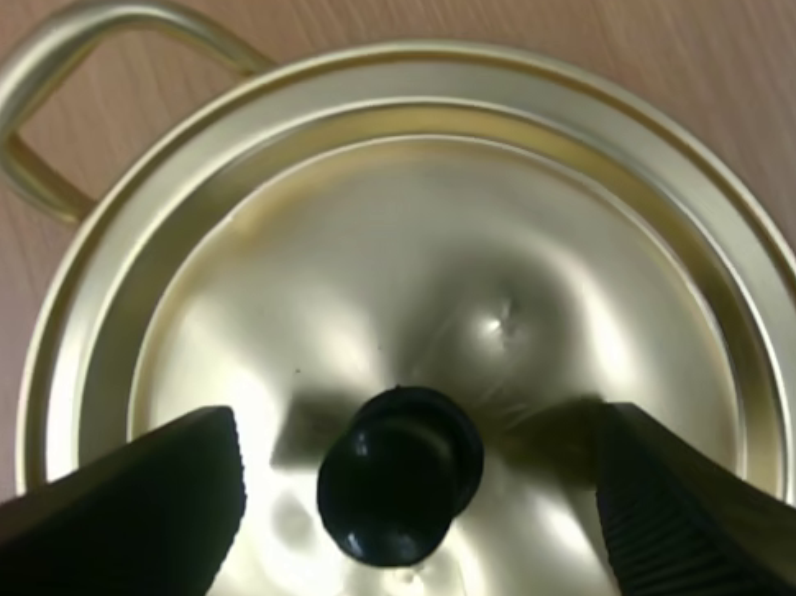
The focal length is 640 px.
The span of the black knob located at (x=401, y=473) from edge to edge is 0.9 in.
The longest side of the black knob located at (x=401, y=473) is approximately 1.3 in.
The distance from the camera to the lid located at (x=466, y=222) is 5.5 in.
